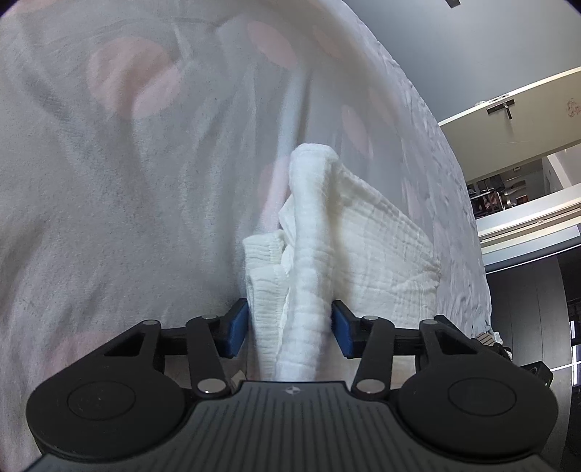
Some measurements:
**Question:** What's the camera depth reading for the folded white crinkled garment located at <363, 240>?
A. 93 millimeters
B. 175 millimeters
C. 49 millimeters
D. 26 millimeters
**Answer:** B. 175 millimeters

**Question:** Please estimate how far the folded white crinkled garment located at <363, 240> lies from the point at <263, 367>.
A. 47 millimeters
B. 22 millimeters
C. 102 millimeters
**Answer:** C. 102 millimeters

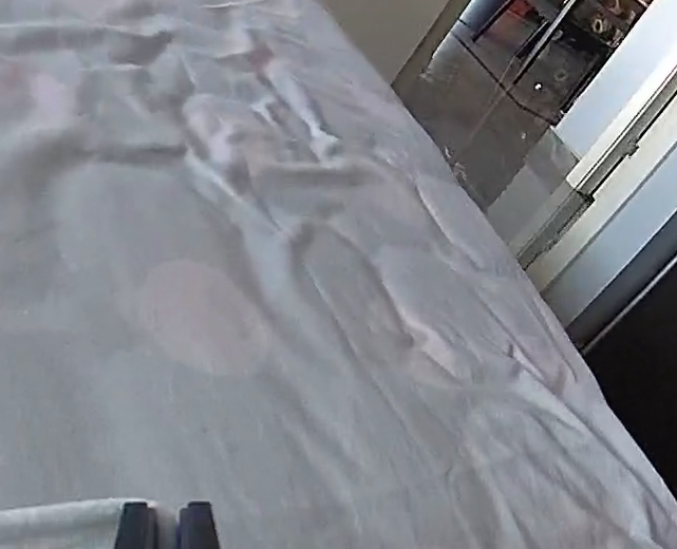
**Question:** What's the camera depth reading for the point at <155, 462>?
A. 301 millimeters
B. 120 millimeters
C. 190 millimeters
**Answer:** A. 301 millimeters

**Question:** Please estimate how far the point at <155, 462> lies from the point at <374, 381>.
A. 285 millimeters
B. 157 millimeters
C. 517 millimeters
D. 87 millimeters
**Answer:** B. 157 millimeters

